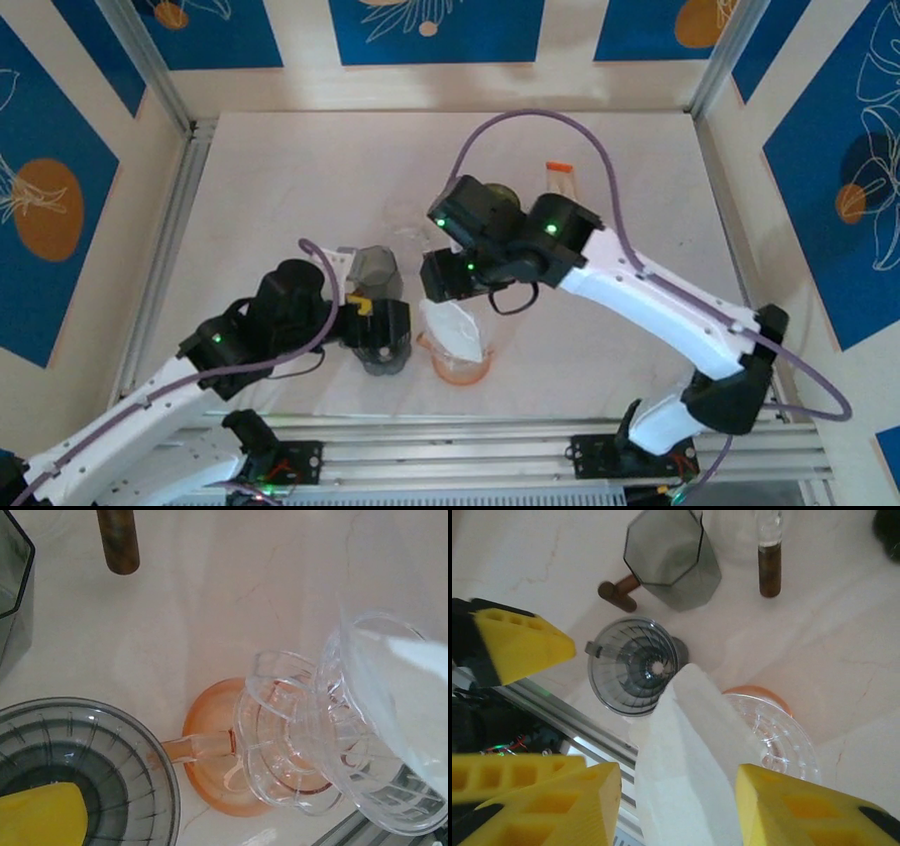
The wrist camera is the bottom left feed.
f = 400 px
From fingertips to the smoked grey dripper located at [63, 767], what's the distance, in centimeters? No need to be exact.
17cm
